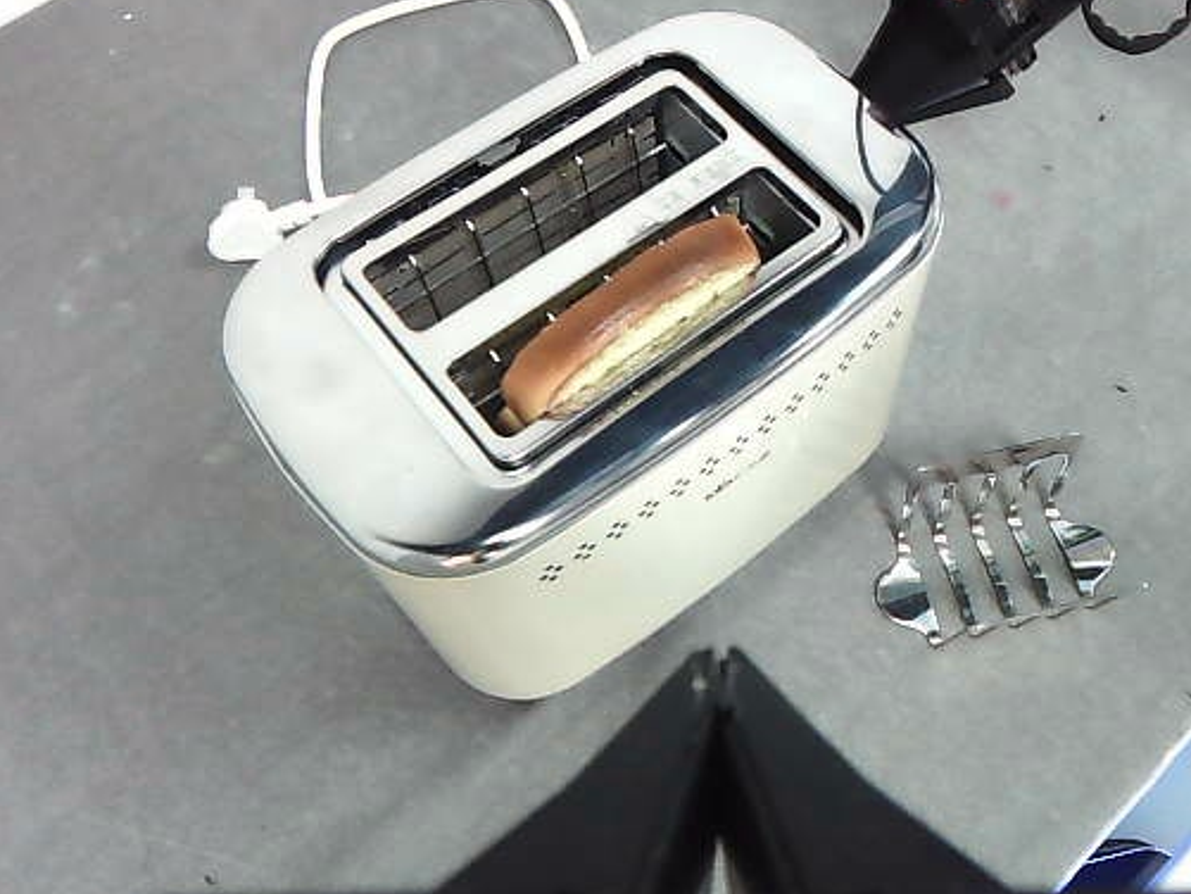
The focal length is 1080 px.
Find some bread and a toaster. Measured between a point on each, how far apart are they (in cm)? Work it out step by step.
Bread: at (690, 274), depth ~ 35.8 cm
Toaster: at (543, 545), depth ~ 34.2 cm
Difference across the image ~ 10.0 cm
Depth difference = 35.8 - 34.2 = 1.6 cm
Total distance = sqrt(difference across the image**2 + depth difference**2) = sqrt(10.0**2 + 1.6**2) = 10.1 cm
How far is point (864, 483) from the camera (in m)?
0.539
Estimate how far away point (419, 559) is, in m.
0.332
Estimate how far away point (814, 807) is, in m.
0.090
